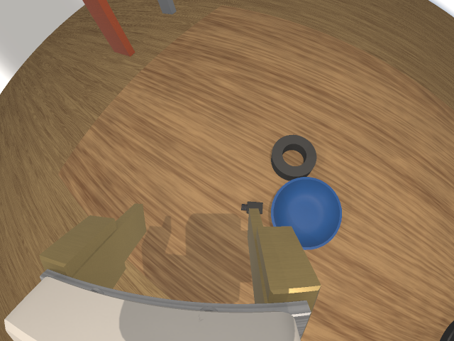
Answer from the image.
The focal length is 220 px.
In this image, how far are the gripper's fingertips from the plug at pixel (252, 204)?
About 14.7 centimetres.
Relative to the gripper, how far over to the left or right is the roll of tape at pixel (299, 147)?
It comes to 11.2 centimetres to the right.
What horizontal-and-vertical displacement aligns the gripper with the surface at (439, 249)?
Move the gripper 34.4 centimetres to the right and 10.7 centimetres down.
Between the surface at (228, 195) and the surface at (213, 106), which sits closer to the tool tip?
The nearer one: the surface at (228, 195).
What is the vertical displacement of the roll of tape at pixel (299, 147) from the gripper axis in the gripper frame?
I'd say 2.5 centimetres up.
